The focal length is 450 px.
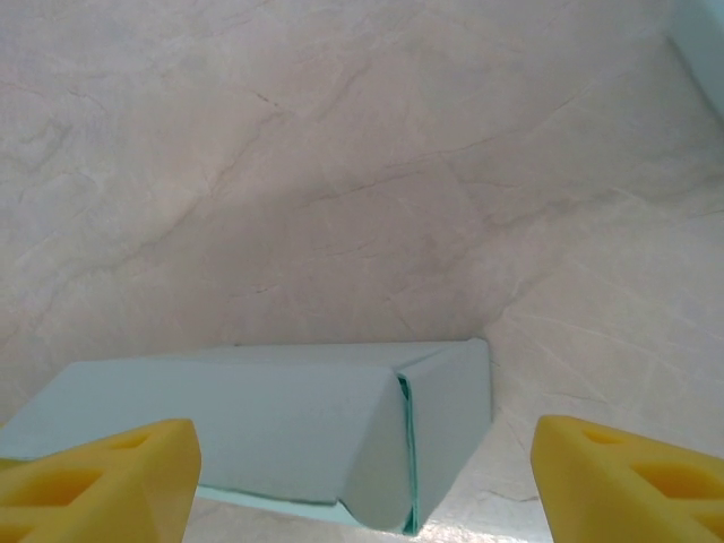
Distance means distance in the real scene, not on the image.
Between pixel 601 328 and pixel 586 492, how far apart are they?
0.13 m

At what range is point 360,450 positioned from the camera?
0.340ft

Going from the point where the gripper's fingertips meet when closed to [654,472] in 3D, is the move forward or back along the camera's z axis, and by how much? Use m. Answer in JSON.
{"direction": "back", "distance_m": 0.023}

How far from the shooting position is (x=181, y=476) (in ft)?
0.28

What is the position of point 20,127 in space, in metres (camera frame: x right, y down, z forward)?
(-0.289, -0.126, 0.379)

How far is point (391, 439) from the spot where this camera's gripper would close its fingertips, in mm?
26

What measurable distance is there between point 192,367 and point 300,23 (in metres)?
0.20

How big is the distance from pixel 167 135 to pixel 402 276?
194mm

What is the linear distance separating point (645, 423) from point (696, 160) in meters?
0.11

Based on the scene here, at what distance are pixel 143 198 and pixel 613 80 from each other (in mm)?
288

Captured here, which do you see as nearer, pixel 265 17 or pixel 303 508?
pixel 303 508

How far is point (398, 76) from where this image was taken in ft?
0.75

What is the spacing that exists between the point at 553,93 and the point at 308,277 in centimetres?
15.1

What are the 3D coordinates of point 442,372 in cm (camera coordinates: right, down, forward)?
(2.9, 3.3, 14.7)

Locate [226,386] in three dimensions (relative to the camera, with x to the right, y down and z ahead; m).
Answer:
(-0.041, 0.036, 0.140)

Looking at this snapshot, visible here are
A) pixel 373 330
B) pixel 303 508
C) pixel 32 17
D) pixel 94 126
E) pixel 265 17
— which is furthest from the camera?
pixel 32 17

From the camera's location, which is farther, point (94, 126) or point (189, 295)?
point (94, 126)

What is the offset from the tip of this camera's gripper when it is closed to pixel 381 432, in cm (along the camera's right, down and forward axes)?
(0.5, 0.5, 1.9)

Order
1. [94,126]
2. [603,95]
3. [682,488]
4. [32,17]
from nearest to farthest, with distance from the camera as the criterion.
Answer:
1. [682,488]
2. [603,95]
3. [94,126]
4. [32,17]

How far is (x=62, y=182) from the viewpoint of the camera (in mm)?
352

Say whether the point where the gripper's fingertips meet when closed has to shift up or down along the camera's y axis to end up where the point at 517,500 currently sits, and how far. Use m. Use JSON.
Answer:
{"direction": "down", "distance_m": 0.068}

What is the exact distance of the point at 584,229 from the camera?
0.621ft

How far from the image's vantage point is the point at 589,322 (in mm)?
188

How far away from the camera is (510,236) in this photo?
20.3cm

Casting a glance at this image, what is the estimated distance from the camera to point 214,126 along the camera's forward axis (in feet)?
0.93

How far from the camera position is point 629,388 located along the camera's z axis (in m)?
0.18

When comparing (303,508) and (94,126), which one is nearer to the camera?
(303,508)
